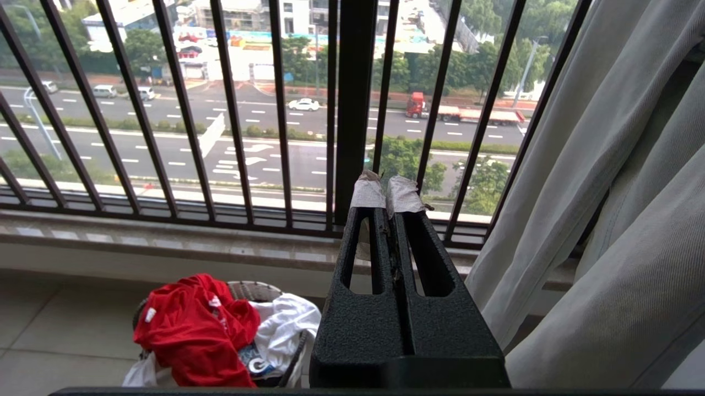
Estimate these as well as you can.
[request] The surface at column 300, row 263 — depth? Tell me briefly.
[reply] Approximately 112.5 centimeters.
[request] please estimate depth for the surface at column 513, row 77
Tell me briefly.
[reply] Close to 84.6 centimeters.
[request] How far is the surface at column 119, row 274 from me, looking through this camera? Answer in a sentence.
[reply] It's roughly 126.0 centimeters from the lens.
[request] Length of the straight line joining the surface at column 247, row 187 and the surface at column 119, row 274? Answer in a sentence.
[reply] I'd say 62.7 centimeters.
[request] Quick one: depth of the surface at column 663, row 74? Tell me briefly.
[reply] Somewhere near 31.0 centimeters.
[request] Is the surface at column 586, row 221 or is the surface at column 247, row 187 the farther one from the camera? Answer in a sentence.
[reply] The more distant is the surface at column 247, row 187.
